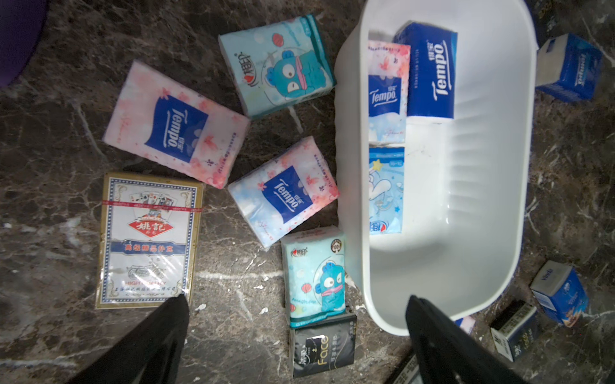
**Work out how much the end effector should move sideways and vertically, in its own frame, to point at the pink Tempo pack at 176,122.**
0.079 meters left, 0.060 meters up

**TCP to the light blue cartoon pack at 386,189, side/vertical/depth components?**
0.072 meters right, 0.003 meters up, 0.101 meters forward

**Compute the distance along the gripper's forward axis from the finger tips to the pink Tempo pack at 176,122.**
0.077 meters

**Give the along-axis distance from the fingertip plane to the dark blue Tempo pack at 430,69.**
0.141 meters

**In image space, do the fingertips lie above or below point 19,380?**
Above

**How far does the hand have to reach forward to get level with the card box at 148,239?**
0.055 meters

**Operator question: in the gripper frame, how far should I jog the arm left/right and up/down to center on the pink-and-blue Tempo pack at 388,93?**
0.069 meters right, 0.072 meters up

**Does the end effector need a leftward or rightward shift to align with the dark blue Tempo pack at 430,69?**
Right

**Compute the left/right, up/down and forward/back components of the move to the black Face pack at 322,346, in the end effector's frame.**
0.019 meters right, 0.121 meters down, 0.051 meters forward

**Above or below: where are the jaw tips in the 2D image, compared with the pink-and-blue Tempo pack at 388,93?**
Below

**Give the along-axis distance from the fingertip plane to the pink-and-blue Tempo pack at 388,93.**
0.122 meters

